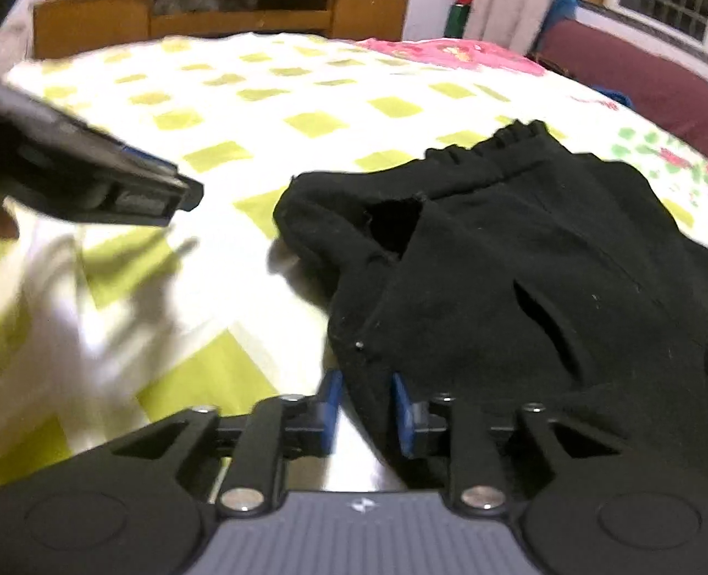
Tell me which of the point at x=277, y=326 and the point at x=294, y=438 sits nearer to the lens. Reply in plain English.
The closer one is the point at x=294, y=438.
Any idea how far the point at x=186, y=267 is from the point at x=238, y=397? Reply in plain English.
approx 8.6 cm
Estimate the camera's range to the point at x=238, y=397. Reply in plain English.
15.8 cm from the camera.
Estimate the distance between the camera and the point at x=259, y=260. Reply in plain English.
Roughly 21.9 cm.
Given the point at x=373, y=57 and the point at x=186, y=267, return the one closer to the camera. Reply in plain English.
It's the point at x=186, y=267.
Estimate depth: the point at x=646, y=85. Reply in plain English.
The camera is 140.3 cm from the point at x=646, y=85.
